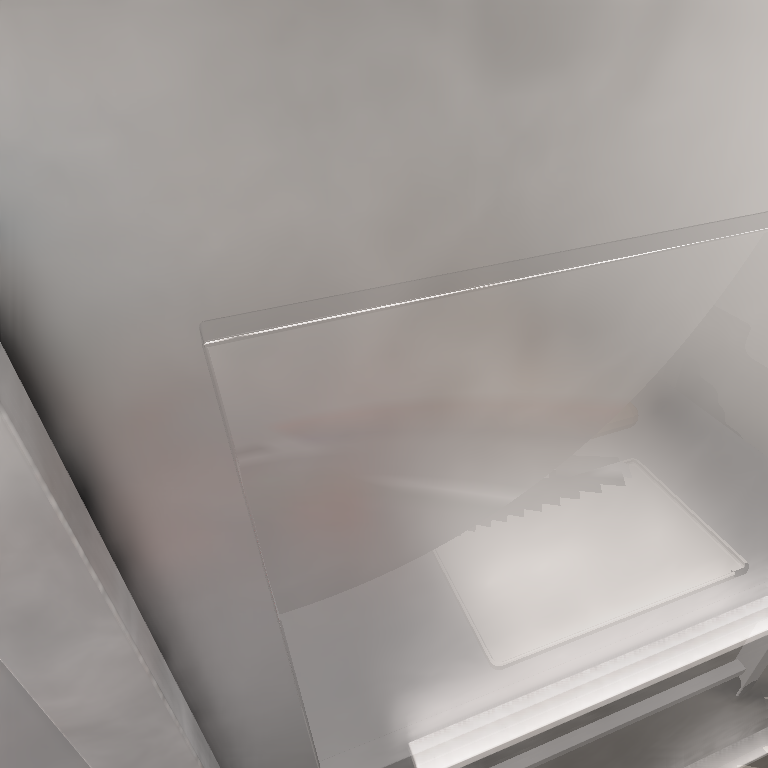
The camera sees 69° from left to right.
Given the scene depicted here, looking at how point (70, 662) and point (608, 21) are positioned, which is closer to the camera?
point (608, 21)

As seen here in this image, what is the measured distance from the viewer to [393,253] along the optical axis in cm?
23.8

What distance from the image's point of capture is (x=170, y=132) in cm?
18.7

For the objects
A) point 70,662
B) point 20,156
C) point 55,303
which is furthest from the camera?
point 70,662

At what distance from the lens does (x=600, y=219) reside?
26.5 cm

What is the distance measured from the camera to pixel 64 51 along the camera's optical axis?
166mm

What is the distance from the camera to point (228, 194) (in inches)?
8.01

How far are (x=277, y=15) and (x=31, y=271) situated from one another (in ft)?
0.394

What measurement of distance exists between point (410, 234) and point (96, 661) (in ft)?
0.793

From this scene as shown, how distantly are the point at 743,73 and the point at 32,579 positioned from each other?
36.9 centimetres

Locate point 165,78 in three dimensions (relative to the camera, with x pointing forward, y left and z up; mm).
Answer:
(178, 70, 97)

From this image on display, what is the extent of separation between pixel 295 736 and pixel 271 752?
23 mm

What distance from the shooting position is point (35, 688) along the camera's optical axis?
256 millimetres

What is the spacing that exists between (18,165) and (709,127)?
0.924 feet

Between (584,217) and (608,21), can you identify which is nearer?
(608,21)

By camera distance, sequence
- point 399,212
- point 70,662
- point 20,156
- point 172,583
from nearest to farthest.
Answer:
point 20,156
point 399,212
point 70,662
point 172,583

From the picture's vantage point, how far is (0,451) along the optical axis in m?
0.189

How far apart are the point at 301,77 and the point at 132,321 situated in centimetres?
10.9

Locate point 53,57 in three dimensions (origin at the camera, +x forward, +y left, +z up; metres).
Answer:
(0.166, 0.098, 0.097)

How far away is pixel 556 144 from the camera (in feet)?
0.775

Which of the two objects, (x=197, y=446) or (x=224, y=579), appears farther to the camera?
(x=224, y=579)

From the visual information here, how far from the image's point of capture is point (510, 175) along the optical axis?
0.237m

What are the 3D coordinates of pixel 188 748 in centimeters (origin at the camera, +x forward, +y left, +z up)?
(32.6, 11.4, -21.2)
